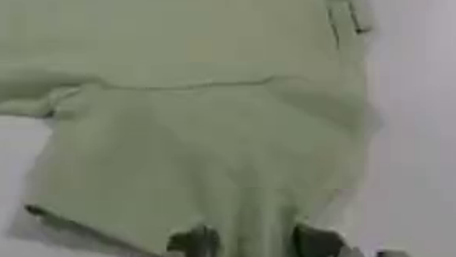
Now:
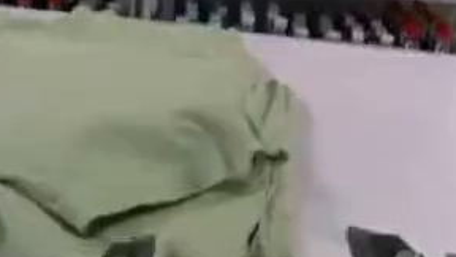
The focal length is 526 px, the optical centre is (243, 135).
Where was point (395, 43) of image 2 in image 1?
out of view
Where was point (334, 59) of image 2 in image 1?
out of view
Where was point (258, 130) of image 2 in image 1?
out of view
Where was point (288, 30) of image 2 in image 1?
out of view
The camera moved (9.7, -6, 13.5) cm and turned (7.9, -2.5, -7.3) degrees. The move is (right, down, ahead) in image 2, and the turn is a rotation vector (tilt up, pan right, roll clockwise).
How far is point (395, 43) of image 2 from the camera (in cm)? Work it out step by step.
Same point in image 1: out of view, so can't triangulate
Estimated depth ~ 135.2 cm
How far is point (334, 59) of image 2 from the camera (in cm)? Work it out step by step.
Same point in image 1: out of view, so can't triangulate
Estimated depth ~ 54.1 cm
